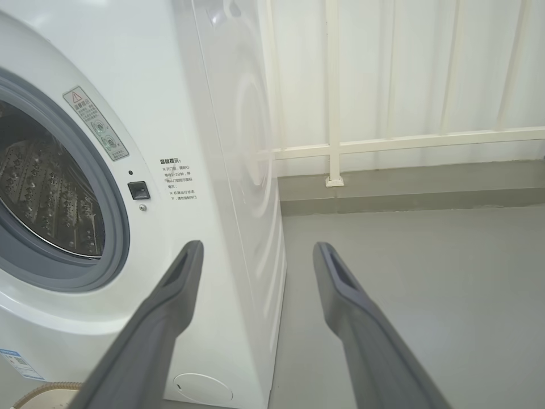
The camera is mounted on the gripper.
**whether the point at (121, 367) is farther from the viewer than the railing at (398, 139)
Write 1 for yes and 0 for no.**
0

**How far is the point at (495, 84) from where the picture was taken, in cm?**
Approx. 105.9 cm

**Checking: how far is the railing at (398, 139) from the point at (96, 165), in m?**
Approx. 1.125 m

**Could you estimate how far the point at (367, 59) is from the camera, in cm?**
Approx. 113.8 cm

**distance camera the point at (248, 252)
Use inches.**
Approx. 16.3 in

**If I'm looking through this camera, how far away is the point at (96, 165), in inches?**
Approx. 12.2 in

